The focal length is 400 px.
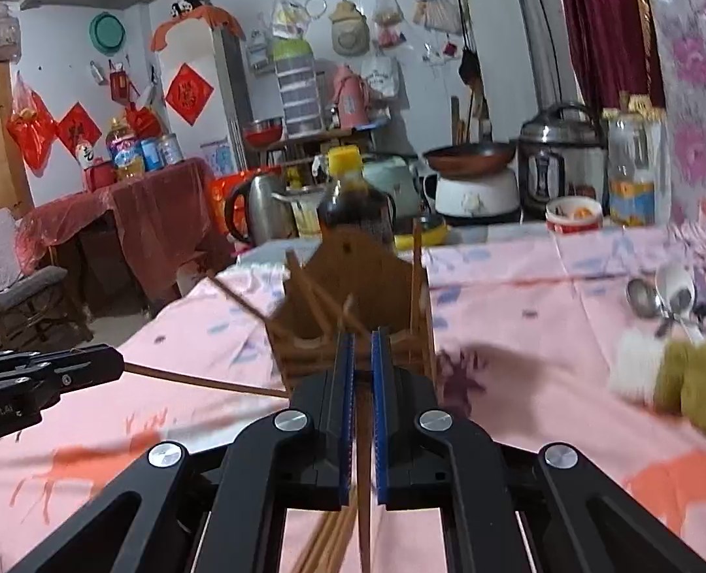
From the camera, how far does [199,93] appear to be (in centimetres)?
232.3

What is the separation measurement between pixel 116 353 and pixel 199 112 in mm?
2654

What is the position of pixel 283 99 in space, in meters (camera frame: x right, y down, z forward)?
(-0.425, -1.104, 2.190)

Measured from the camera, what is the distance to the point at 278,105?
2548 mm

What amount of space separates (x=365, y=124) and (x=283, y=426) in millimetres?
2287

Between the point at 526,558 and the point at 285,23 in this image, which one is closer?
the point at 526,558

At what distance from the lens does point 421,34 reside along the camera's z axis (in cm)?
211.8

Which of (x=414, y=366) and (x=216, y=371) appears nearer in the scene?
(x=414, y=366)

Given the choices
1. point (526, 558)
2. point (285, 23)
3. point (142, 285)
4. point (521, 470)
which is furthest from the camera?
point (285, 23)

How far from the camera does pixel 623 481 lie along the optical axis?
246 mm

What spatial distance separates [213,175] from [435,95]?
1491mm

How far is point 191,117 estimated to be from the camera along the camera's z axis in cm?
241.2

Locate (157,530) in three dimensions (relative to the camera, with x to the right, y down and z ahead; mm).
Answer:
(-33, 43, 54)

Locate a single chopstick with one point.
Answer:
(363,526)

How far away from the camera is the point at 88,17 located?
2.07 metres

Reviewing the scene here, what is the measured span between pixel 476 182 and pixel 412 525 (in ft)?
2.68

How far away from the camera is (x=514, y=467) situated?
74mm

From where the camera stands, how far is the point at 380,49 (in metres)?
2.23
